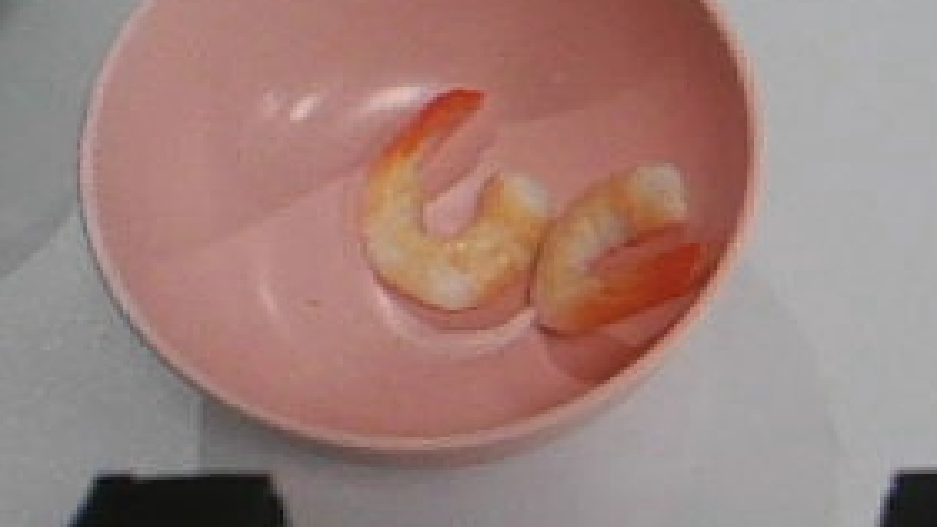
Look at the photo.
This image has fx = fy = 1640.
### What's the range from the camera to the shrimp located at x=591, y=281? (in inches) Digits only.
14.0

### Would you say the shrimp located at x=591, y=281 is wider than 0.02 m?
yes

